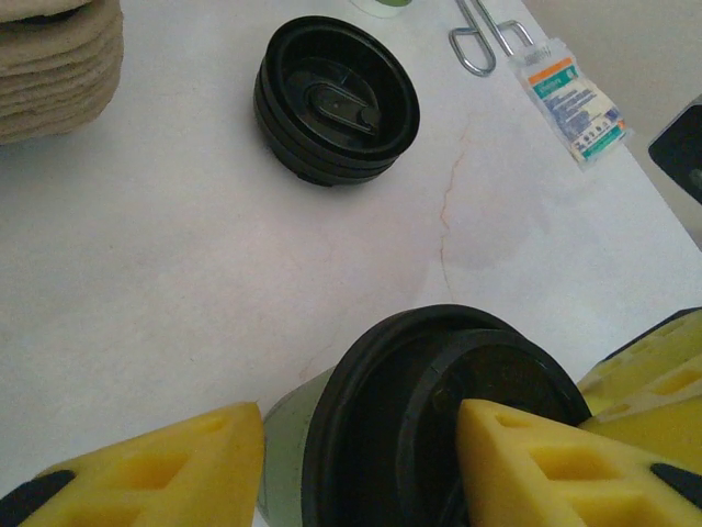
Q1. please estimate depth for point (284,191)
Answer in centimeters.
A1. Roughly 24 centimeters.

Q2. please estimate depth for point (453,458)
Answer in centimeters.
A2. Roughly 10 centimeters.

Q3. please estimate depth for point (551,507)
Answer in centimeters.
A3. Roughly 5 centimeters.

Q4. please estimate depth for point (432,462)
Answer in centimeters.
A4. Roughly 9 centimeters.

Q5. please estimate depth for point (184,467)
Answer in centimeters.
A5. Roughly 7 centimeters.

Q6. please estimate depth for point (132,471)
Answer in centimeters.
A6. Roughly 7 centimeters.

